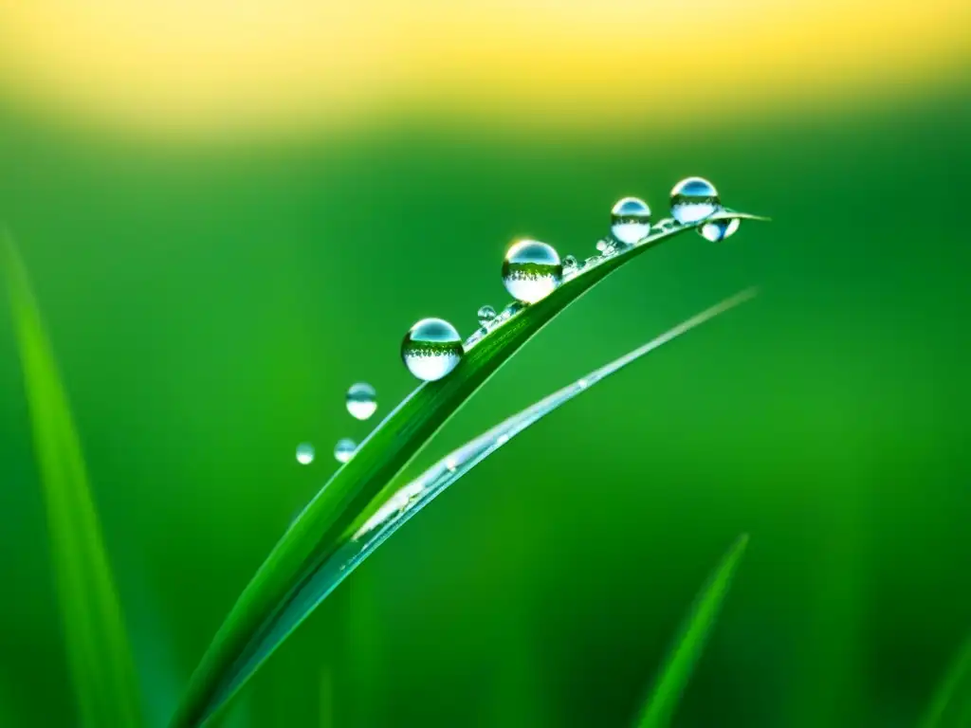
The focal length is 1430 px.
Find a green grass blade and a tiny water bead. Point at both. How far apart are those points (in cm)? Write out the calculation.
Green grass blade: pixel (446, 475), depth ≈ 6.5 cm
Tiny water bead: pixel (531, 271), depth ≈ 7.2 cm
Difference in the image plane ≈ 1.1 cm
Depth difference = 7.2 - 6.5 = 0.7 cm
Straight-line distance = sqrt(difference in the image plane^2 + depth difference^2) = sqrt(1.1^2 + 0.7^2) = 1.3 cm
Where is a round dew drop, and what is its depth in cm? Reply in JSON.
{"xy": [431, 349], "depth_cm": 6.7}
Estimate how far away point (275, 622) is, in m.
0.060
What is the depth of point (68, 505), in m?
0.068
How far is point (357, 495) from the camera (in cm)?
6.2
